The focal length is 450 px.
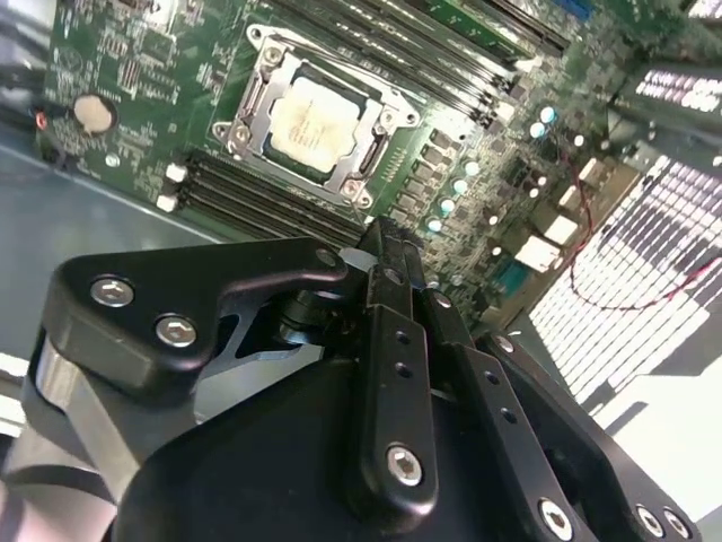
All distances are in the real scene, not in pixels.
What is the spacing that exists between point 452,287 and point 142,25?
0.239 m

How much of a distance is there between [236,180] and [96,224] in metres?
0.081

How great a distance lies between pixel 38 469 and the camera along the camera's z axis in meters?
0.285

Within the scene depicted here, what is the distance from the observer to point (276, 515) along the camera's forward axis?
5.5 centimetres

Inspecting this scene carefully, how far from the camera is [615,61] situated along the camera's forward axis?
0.784 ft

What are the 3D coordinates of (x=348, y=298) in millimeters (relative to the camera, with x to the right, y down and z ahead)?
(-3, 7, 112)

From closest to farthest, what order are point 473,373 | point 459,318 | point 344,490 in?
point 344,490
point 473,373
point 459,318

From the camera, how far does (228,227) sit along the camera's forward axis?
0.938ft

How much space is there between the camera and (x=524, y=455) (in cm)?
7.3

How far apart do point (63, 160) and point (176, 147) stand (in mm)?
67

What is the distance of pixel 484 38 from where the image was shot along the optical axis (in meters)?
0.219

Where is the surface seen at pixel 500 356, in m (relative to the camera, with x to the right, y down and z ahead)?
(0.035, 0.022, 0.111)

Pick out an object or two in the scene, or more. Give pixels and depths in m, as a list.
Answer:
- cpu cover (253, 113): 0.247 m

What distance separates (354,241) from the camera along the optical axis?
0.948ft

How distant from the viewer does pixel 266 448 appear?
0.063 metres

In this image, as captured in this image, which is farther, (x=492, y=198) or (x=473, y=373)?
(x=492, y=198)

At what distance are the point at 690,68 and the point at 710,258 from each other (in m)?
0.091
